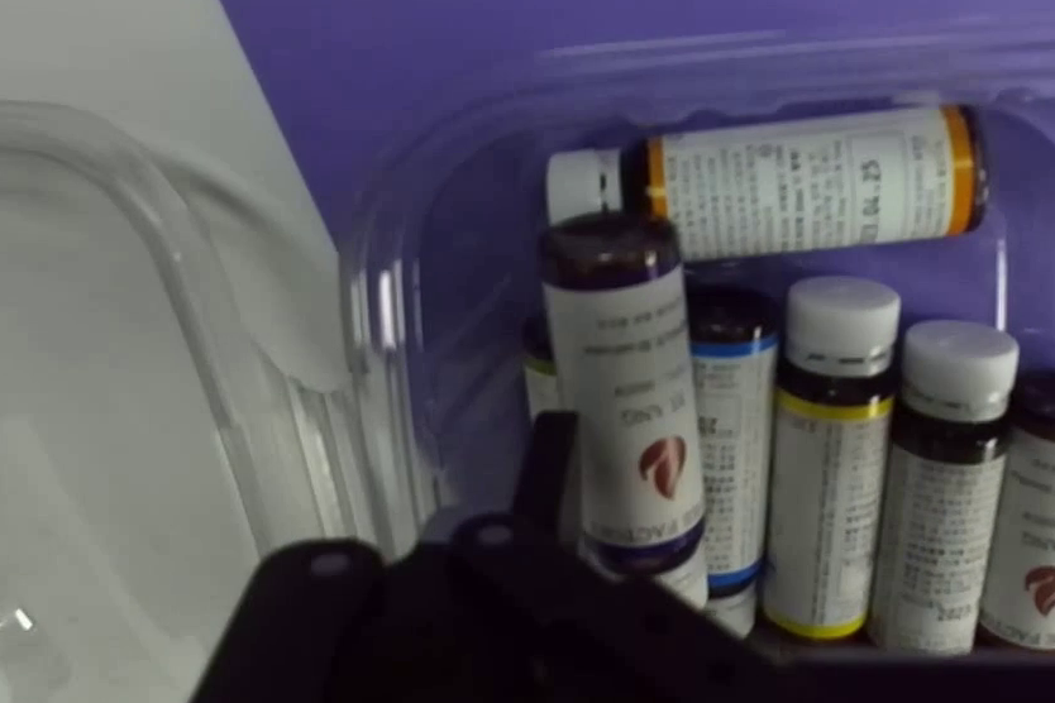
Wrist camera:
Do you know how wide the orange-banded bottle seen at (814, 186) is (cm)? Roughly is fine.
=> It's about 2 cm across.
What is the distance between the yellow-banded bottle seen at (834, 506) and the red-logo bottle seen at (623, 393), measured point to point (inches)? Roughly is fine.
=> My estimate is 2 in.
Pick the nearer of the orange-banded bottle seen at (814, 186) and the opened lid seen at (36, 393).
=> The orange-banded bottle, by the look of it.
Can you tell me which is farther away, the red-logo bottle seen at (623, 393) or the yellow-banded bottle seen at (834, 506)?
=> I think the yellow-banded bottle.
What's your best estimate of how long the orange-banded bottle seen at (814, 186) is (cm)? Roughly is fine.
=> I make the orange-banded bottle seen at (814, 186) about 8 cm.
